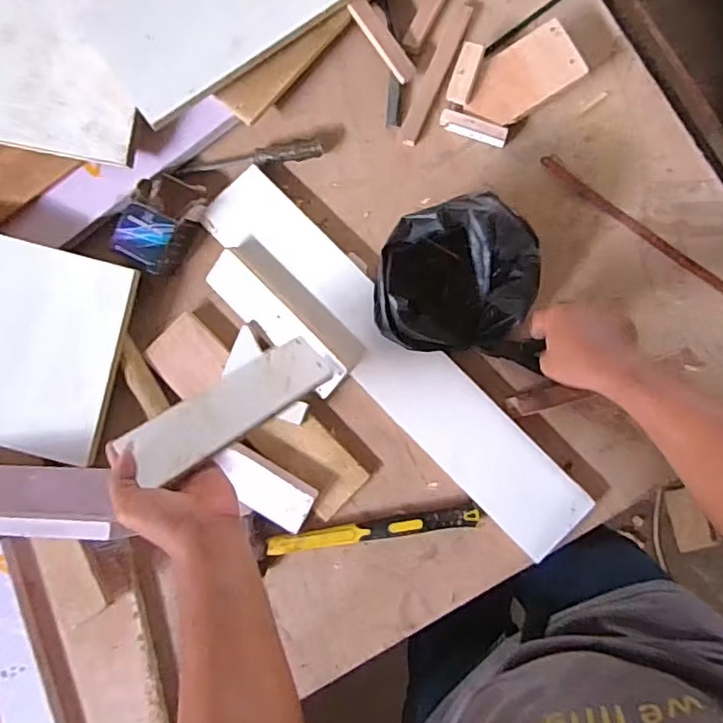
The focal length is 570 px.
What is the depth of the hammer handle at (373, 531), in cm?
69.5
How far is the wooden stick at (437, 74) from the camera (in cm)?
75.0
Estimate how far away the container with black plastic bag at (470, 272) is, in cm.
65.7
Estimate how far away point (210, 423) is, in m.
0.56
